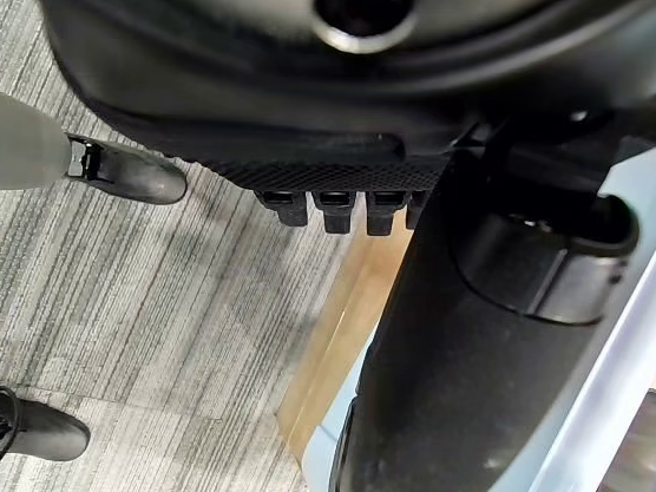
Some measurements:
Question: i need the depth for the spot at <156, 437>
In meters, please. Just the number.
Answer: 0.583

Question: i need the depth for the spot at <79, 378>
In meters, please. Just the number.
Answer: 0.551

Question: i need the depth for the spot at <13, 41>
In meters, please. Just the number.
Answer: 0.490

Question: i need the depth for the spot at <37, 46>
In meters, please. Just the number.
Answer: 0.496

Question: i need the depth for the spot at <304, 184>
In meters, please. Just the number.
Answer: 0.102

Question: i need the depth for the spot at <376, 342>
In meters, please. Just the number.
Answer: 0.079

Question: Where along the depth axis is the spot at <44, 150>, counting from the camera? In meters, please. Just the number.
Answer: 0.365

